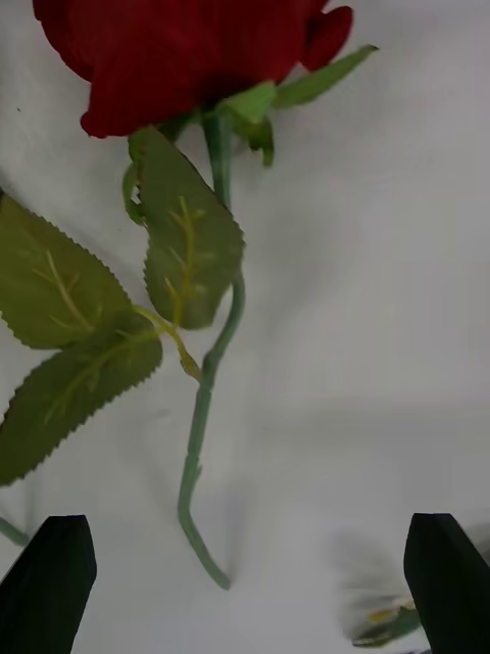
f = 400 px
**Question:** i need the depth for the surface at (x=365, y=5)
Reply in plain English.
**Answer:** Depth: 4.9 in.

**Question:** Tell me the distance between the camera and the surface at (x=192, y=460). Reply in plain English.
**Answer:** About 7.7 in from the camera.

**Question:** How far into the scene is the surface at (x=319, y=268), counting from the camera? Reply in plain English.
**Answer:** About 6.2 in from the camera.

